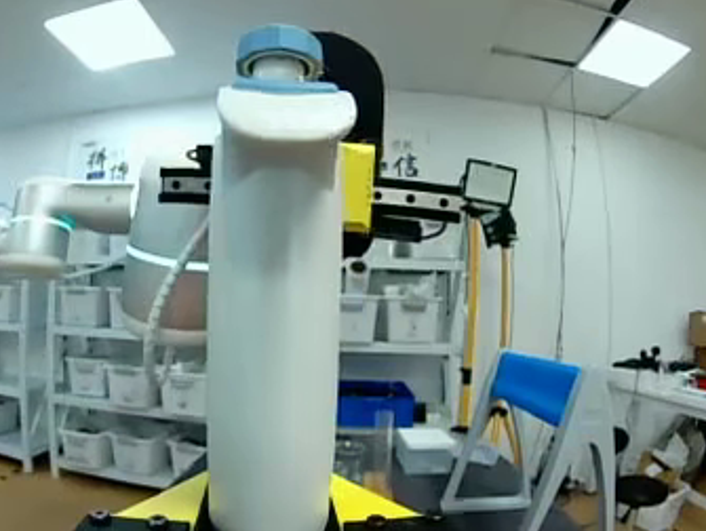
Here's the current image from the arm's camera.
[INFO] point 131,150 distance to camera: 285 centimeters.
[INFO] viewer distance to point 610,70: 232 centimeters.
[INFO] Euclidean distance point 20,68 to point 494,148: 324 centimeters.
